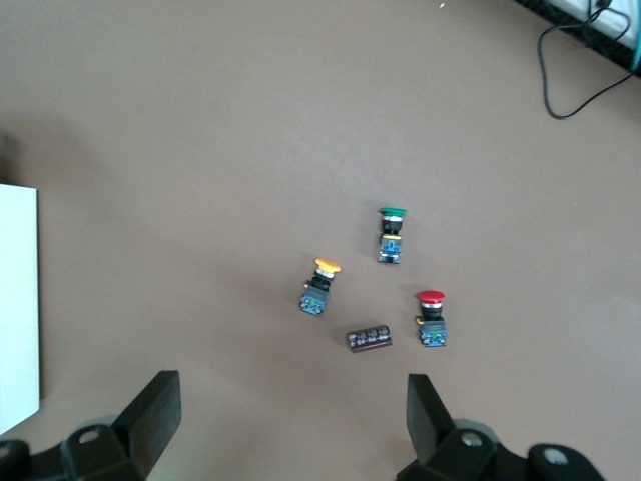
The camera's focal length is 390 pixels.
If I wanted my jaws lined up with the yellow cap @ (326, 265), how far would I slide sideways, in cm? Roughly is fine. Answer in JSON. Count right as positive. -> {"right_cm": 2}
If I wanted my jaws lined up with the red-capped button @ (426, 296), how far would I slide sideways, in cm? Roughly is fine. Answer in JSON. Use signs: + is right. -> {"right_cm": 17}
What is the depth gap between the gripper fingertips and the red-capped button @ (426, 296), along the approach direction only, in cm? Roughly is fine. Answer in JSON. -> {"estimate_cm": 40}
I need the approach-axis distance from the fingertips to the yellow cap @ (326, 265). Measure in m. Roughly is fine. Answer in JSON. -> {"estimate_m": 0.40}
